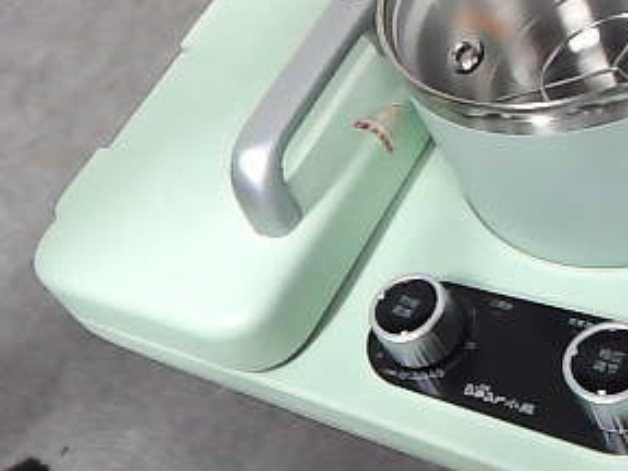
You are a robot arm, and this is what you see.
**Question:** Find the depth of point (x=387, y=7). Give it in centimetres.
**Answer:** 38.3 cm.

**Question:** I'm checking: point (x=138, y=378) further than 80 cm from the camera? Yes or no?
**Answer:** No

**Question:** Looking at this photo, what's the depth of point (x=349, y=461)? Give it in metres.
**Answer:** 0.443 m.

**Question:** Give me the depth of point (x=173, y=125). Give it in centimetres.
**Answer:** Roughly 51.5 cm.

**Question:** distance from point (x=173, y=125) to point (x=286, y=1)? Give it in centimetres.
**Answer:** 9.4 cm or so.

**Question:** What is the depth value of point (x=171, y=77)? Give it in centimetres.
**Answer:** Estimated at 54.8 cm.

